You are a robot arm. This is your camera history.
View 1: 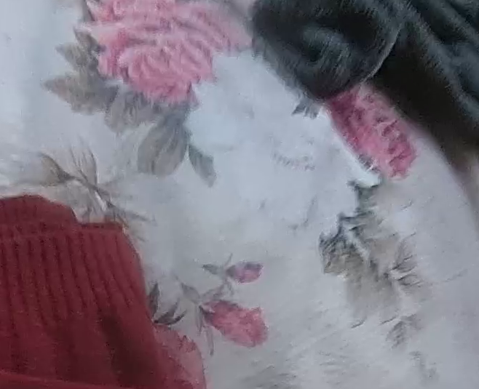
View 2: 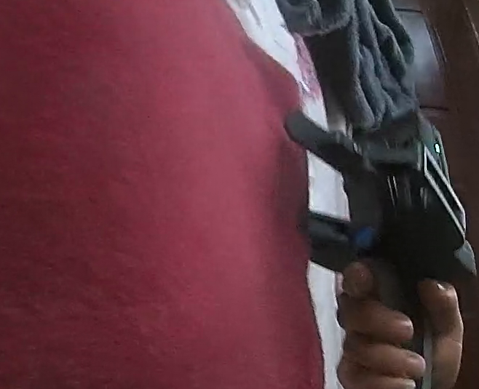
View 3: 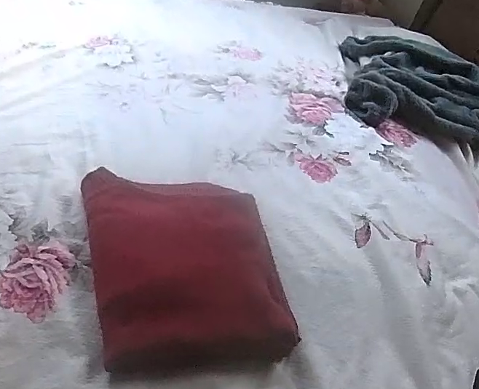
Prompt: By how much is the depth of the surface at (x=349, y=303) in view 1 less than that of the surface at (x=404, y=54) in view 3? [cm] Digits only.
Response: 97.3

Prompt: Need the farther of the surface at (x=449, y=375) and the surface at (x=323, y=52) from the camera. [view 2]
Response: surface at (x=323, y=52)

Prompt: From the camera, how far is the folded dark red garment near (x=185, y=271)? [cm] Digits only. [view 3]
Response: 52.6

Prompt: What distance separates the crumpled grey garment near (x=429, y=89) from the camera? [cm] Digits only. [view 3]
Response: 114.7

